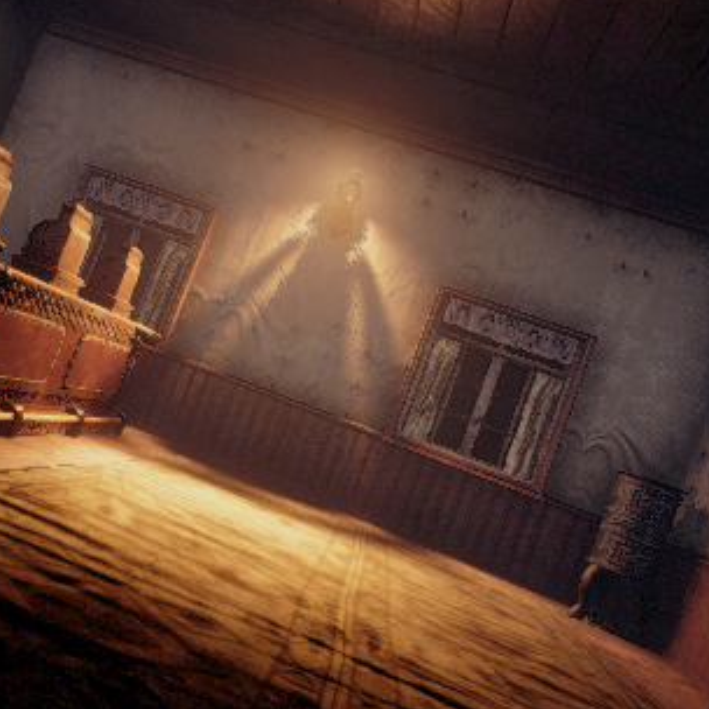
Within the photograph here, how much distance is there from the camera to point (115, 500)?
12.4 ft

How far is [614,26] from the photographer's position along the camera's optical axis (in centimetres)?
518

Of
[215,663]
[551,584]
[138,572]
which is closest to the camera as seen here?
[215,663]

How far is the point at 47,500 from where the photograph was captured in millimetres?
3264

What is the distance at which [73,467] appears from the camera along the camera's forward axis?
14.1 ft

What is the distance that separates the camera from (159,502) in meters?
4.17

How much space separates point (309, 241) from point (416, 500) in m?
2.83

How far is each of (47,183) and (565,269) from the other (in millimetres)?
5571

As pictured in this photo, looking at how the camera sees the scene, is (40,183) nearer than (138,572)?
No

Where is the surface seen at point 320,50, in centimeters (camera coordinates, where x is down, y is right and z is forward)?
(-281, -34, 683)

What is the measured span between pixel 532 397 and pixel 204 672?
19.0 feet

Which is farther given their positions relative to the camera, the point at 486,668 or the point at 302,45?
the point at 302,45

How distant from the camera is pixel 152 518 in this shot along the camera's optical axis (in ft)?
12.2

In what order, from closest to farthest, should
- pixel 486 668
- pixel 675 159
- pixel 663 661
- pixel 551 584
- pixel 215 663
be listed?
1. pixel 215 663
2. pixel 486 668
3. pixel 663 661
4. pixel 675 159
5. pixel 551 584

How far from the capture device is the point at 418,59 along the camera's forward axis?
6.43m

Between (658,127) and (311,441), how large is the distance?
13.5 feet

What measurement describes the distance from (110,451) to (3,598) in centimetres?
358

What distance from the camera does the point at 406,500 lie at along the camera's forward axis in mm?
7419

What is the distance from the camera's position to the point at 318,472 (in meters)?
7.47

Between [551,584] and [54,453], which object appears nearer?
[54,453]

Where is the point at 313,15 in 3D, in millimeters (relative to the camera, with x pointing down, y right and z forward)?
(-2868, -374, 6251)

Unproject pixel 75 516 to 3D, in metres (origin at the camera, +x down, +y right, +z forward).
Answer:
(0.71, -1.24, 3.18)

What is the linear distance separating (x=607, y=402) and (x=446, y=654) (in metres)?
4.56
